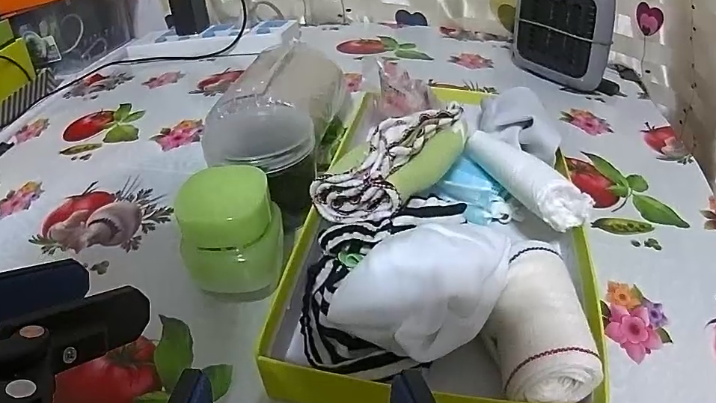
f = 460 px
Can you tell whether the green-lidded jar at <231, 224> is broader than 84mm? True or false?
False.

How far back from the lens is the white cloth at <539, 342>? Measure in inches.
About 6.3in.

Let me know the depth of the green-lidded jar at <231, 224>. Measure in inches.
About 8.6in.

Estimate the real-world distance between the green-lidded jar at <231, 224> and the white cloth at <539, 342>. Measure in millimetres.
About 148mm.

